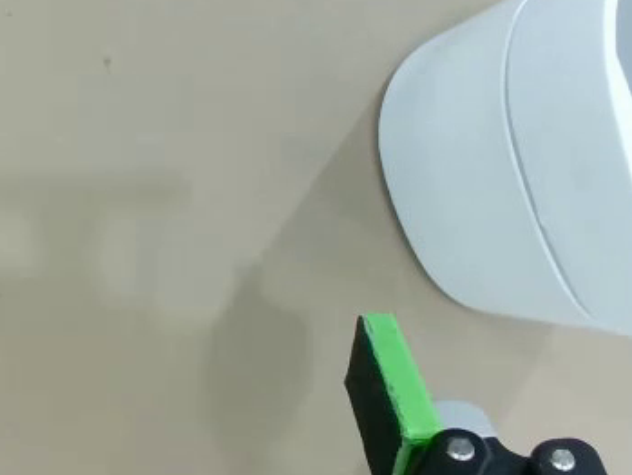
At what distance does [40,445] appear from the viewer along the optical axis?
229 millimetres

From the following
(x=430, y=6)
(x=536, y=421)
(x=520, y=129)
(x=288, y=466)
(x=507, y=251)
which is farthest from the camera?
(x=536, y=421)

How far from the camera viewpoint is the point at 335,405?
274 mm

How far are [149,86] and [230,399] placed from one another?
12.8 centimetres

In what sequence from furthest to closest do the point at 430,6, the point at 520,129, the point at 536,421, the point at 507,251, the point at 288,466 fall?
the point at 536,421, the point at 430,6, the point at 288,466, the point at 507,251, the point at 520,129

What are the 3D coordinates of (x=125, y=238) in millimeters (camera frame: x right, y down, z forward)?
(-72, 1, 242)

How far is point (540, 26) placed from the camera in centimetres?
18.4

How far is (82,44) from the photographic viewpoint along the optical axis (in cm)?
23.4

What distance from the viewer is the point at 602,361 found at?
332 mm

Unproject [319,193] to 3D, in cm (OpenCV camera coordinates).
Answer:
(0.2, -1.8, 27.1)

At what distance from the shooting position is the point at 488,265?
0.793ft

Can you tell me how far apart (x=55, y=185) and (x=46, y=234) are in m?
0.019

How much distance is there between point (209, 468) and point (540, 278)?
0.147 metres

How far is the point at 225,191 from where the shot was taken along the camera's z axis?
256 millimetres

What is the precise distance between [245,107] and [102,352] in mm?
112

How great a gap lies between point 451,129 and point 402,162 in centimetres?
3.7

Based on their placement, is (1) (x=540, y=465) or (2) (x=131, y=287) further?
(2) (x=131, y=287)

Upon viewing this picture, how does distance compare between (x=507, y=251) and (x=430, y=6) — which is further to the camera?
(x=430, y=6)

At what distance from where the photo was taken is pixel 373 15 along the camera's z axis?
28.1 centimetres

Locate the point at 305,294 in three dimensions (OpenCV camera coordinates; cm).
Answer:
(-0.4, 2.3, 26.9)

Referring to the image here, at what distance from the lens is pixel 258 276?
26.1 cm

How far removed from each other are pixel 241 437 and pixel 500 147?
151 mm

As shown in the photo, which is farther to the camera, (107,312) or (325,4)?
(325,4)
